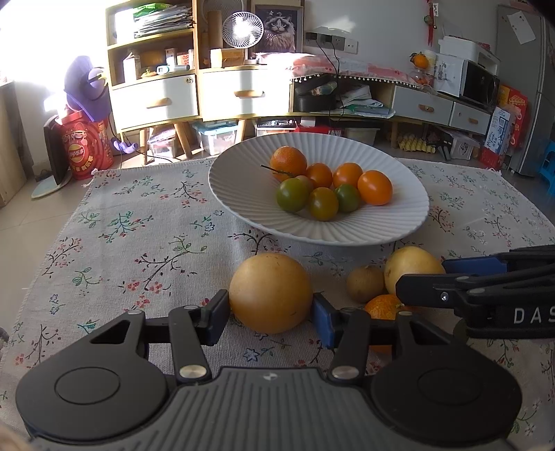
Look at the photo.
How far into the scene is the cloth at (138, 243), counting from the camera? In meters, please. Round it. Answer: 0.20 m
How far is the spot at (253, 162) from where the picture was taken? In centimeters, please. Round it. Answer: 27 cm
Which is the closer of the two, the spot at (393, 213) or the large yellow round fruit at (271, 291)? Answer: the large yellow round fruit at (271, 291)
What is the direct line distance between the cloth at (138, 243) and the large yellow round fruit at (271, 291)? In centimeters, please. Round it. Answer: 14 cm
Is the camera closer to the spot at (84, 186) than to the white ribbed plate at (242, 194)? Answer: no
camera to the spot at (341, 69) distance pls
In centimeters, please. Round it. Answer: 94 cm
